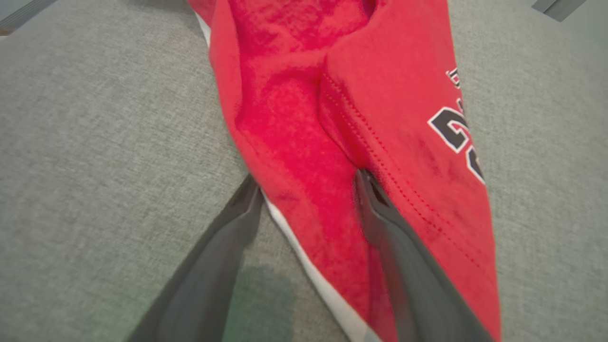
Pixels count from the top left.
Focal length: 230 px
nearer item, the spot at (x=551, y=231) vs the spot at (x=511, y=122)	spot at (x=551, y=231)
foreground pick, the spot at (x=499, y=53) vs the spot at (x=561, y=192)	spot at (x=561, y=192)
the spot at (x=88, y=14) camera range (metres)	0.12
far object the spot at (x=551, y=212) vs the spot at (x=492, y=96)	spot at (x=492, y=96)
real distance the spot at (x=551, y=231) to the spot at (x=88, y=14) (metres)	0.25
